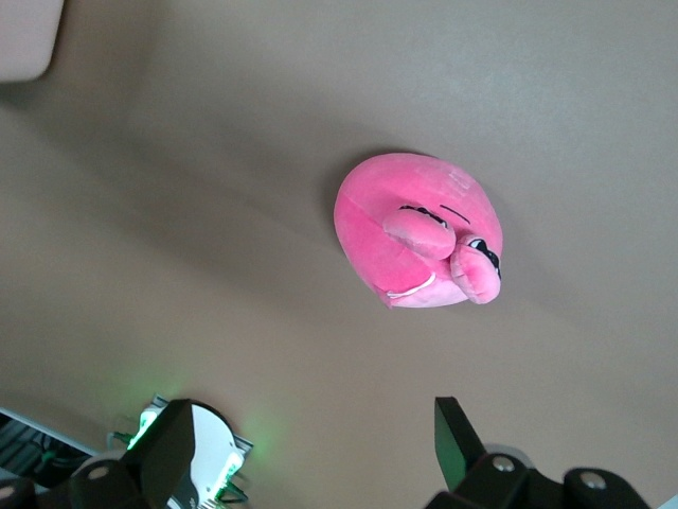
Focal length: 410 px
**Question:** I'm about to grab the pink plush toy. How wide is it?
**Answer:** 16.7 cm

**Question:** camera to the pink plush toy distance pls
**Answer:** 32.0 cm

